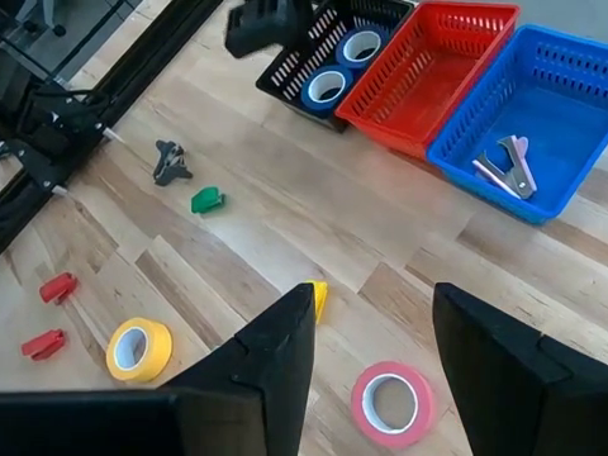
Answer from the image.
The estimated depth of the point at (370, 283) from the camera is 14.8 in.
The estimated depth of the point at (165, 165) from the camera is 20.7 in.
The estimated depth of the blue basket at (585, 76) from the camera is 12.9 in.
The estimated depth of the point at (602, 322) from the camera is 11.3 in.
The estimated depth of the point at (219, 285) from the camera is 17.6 in.
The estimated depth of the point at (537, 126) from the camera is 14.1 in.
